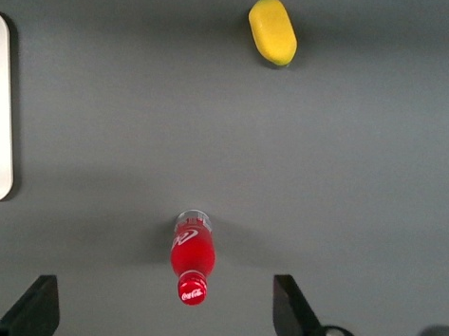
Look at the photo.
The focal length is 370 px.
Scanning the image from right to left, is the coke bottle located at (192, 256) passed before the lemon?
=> no
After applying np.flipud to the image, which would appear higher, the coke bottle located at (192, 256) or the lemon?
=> the coke bottle
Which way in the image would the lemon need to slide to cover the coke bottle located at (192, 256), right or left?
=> left
